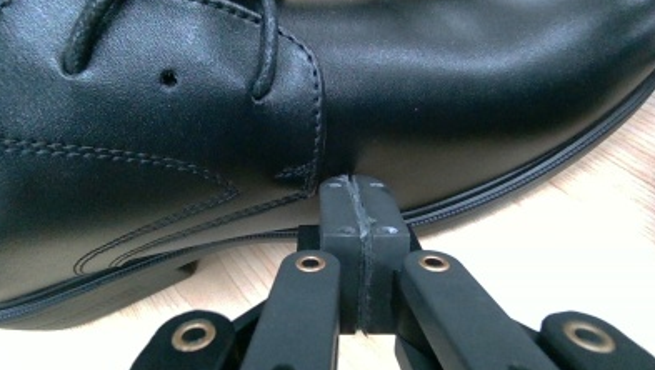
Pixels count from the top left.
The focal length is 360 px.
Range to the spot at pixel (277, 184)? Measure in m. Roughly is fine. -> 0.09 meters
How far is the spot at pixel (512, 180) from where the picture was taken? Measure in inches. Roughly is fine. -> 5 inches
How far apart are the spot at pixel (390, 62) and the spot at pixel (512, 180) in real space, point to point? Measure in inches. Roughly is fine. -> 2 inches
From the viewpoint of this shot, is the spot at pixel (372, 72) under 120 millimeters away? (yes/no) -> yes
